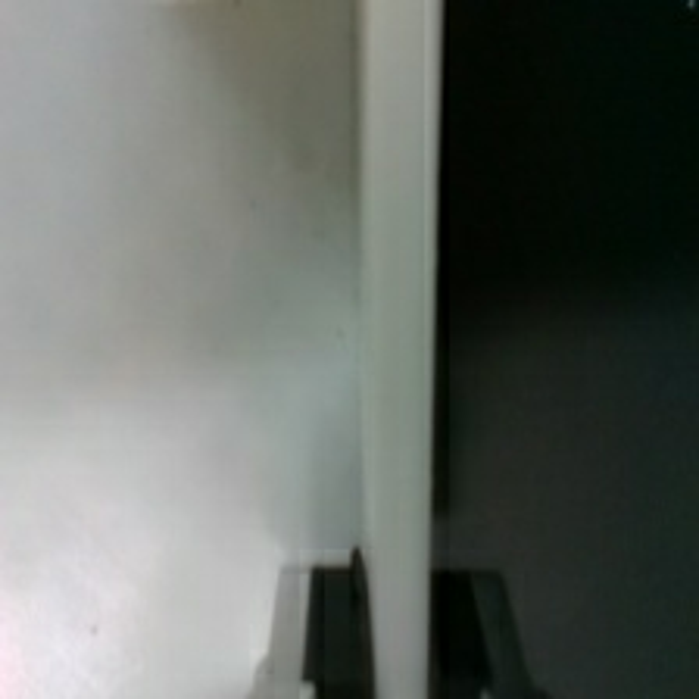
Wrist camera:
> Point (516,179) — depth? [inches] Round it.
Point (516,179) sits about 3 inches away.
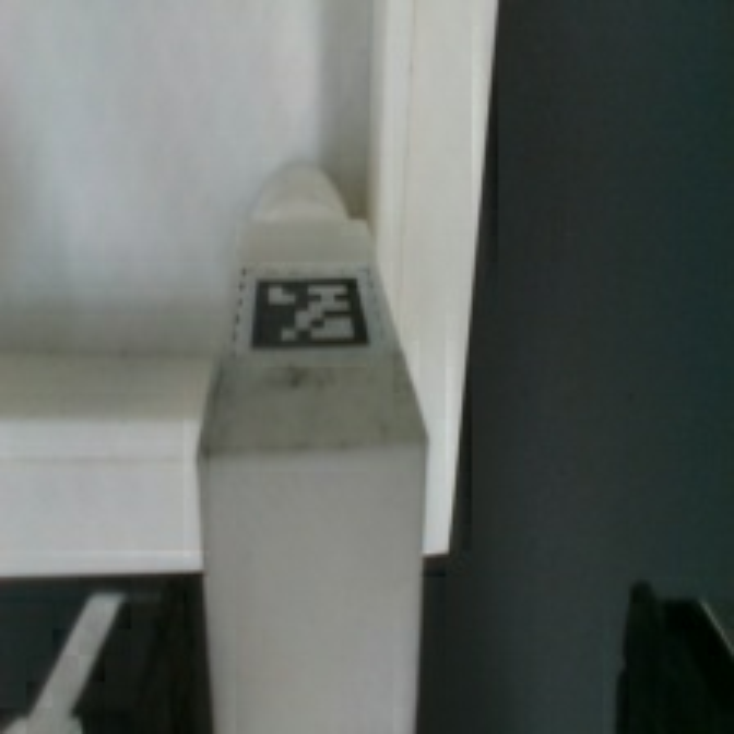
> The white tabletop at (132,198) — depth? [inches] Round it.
The white tabletop at (132,198) sits about 6 inches away.
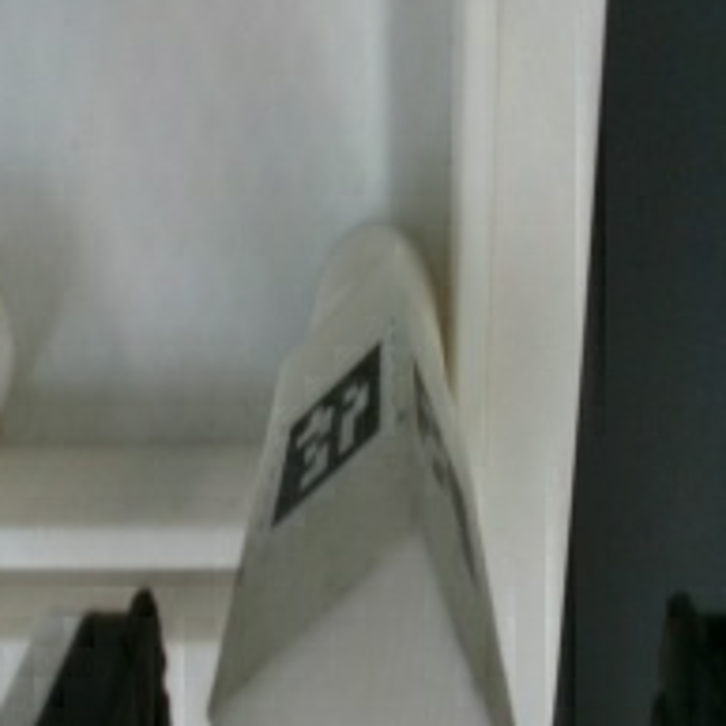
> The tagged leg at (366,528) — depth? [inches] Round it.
The tagged leg at (366,528) sits about 3 inches away.
